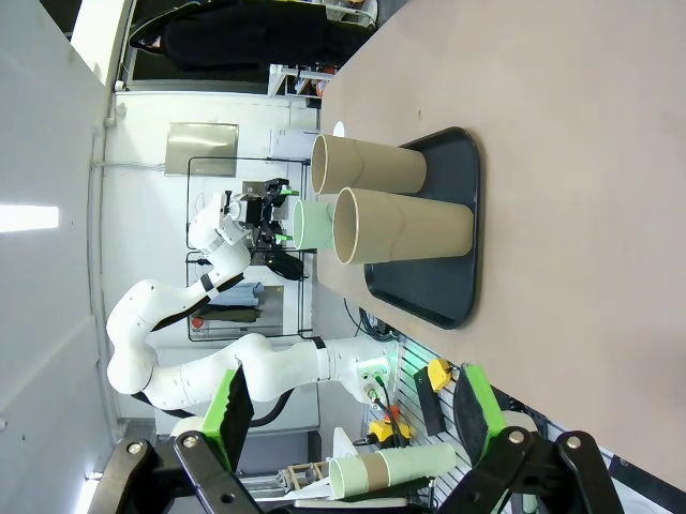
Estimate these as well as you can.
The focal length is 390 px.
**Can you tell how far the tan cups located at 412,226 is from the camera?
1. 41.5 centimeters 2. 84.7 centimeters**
1

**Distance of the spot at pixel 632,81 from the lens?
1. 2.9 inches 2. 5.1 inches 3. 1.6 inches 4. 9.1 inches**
4

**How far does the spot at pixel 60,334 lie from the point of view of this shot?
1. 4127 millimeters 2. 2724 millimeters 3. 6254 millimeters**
2

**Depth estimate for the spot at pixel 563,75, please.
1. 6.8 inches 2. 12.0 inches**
2

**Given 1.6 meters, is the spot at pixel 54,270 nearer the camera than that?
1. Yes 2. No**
2

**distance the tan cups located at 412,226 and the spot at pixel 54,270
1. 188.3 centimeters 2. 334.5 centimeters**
2

